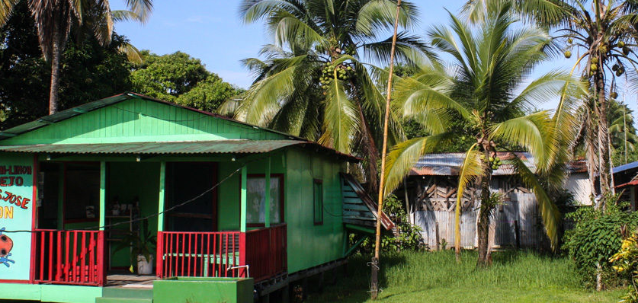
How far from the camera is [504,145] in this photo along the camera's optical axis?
19.4m

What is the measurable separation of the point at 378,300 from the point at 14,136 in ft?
23.3

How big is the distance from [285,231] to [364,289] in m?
3.25

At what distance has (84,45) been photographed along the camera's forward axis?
1916 cm

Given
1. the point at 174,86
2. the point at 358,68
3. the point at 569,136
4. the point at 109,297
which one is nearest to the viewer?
the point at 109,297

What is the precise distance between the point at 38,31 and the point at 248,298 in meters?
9.64

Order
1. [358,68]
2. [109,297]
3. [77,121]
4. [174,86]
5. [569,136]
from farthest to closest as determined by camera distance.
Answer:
1. [174,86]
2. [358,68]
3. [569,136]
4. [77,121]
5. [109,297]

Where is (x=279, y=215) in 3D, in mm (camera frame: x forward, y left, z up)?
(12831, 693, -1136)

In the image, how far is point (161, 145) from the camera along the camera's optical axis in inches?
469

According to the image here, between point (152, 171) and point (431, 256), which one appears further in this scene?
point (431, 256)

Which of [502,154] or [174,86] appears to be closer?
[502,154]

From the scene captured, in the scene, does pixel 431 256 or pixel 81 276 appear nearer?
pixel 81 276

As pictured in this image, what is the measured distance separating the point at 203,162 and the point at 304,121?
6.64 metres

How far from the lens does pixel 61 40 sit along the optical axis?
17.1 m

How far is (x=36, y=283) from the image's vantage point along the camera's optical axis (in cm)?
1135

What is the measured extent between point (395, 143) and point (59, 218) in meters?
8.98

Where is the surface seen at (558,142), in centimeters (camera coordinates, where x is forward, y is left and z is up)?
(1522, -517, 18)

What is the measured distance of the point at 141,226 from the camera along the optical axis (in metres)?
13.4

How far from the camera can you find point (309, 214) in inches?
550

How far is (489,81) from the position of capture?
16135 millimetres

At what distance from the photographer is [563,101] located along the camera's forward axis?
15279mm

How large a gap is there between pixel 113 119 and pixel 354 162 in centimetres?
626

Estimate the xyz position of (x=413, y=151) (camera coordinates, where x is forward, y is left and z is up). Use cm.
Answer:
(1589, -210, -1)
